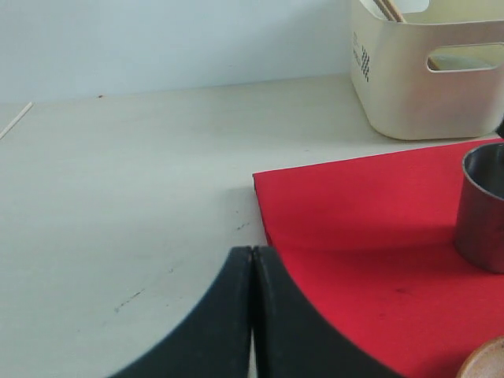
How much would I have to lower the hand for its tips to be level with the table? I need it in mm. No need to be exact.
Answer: The tips are 168 mm up.
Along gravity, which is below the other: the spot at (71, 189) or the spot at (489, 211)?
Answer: It's the spot at (71, 189).
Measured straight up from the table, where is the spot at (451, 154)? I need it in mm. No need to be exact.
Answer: Its height is 16 mm.
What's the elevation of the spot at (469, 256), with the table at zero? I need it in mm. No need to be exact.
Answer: Its height is 16 mm.
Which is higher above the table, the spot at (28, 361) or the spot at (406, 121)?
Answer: The spot at (406, 121) is higher.
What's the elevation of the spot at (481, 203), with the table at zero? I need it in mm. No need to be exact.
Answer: It's 72 mm up.
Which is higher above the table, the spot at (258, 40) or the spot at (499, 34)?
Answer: The spot at (499, 34) is higher.
